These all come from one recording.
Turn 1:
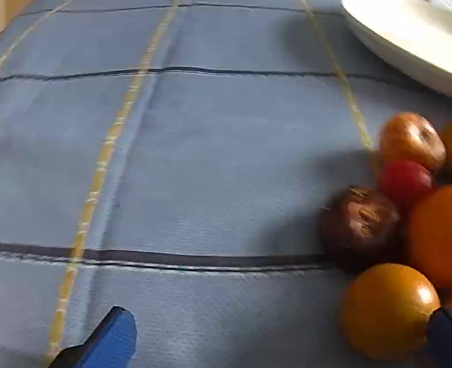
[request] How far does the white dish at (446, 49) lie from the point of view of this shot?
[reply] Approx. 320 millimeters.
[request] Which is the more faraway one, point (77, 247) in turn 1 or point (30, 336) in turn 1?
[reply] Point (77, 247) in turn 1.
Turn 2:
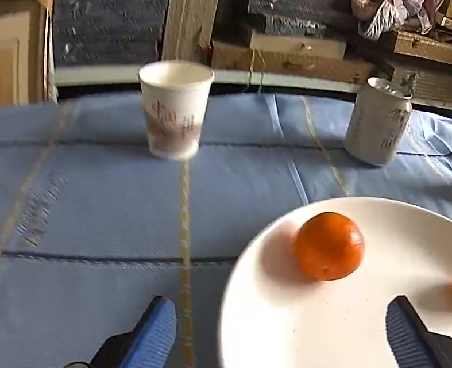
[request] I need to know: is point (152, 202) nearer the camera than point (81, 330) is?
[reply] No.
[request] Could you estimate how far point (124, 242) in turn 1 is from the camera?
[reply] Approx. 159 millimeters.
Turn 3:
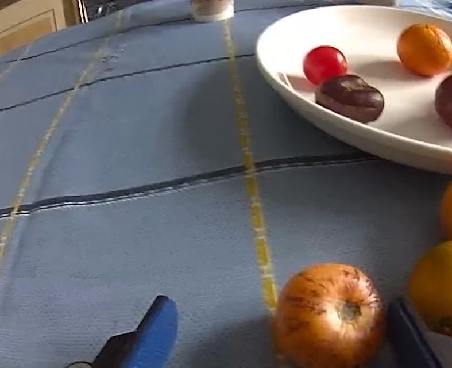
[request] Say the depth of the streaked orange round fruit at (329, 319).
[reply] Approx. 101 millimeters.
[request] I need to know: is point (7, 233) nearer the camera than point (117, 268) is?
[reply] No.
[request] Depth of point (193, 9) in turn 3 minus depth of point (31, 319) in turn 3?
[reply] Approx. 270 millimeters.
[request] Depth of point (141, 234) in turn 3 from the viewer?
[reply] Approx. 177 millimeters.
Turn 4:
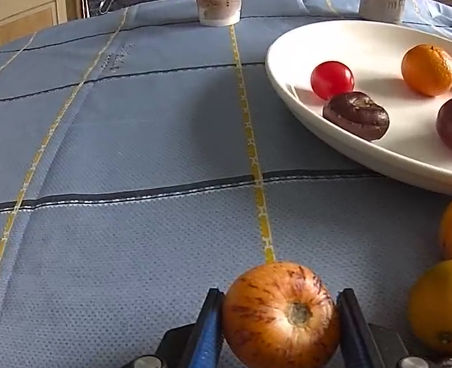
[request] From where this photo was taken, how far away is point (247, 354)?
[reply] Approx. 99 millimeters.
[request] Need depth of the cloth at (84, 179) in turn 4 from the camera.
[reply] Approx. 218 millimeters.
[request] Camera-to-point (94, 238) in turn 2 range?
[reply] Approx. 263 millimeters.
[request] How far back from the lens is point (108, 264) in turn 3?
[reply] Approx. 166 millimeters.
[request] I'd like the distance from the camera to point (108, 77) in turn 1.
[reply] Approx. 260 millimeters.
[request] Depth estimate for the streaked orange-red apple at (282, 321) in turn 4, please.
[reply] Approx. 98 millimeters.
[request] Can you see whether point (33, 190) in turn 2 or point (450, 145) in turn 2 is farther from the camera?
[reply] Point (450, 145) in turn 2.
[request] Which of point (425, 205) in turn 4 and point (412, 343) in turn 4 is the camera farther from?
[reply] Point (425, 205) in turn 4.
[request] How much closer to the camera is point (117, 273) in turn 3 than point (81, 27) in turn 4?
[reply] 320 millimeters.
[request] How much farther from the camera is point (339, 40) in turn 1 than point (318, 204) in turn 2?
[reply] 56 millimeters.
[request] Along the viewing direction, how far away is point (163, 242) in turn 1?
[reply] Approx. 159 millimeters.
